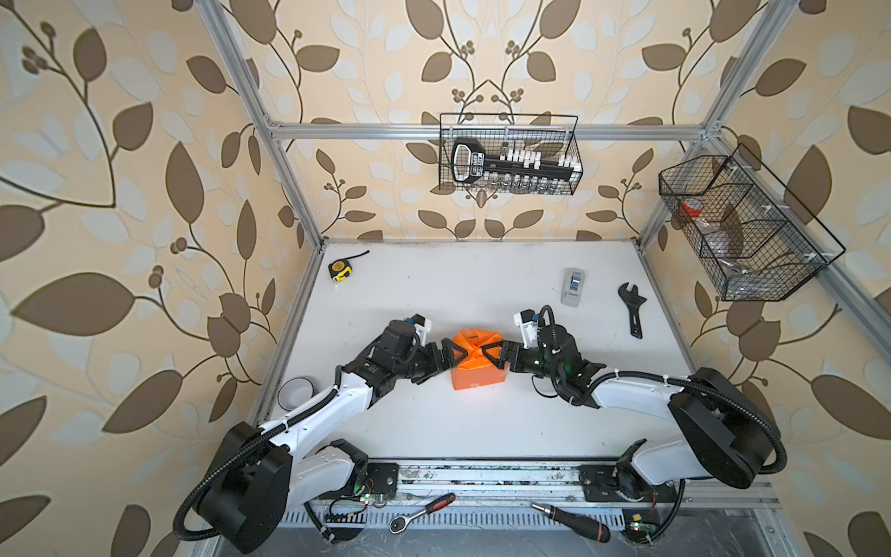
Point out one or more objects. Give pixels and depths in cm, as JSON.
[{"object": "aluminium base rail", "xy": [380, 484], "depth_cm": 74.9}, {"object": "side wire basket", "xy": [756, 242], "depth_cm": 73.8}, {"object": "red capped plastic bottle", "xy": [692, 207], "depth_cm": 89.2}, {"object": "back wire basket", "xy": [531, 154], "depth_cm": 82.4}, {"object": "black adjustable wrench", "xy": [631, 298], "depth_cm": 106.0}, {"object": "yellow tape measure", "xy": [338, 268], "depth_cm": 110.9}]
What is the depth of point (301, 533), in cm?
70.2
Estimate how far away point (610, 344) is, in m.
0.97
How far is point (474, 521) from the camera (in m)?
0.71
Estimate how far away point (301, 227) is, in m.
1.17
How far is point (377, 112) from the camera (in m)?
0.91
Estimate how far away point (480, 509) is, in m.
0.72
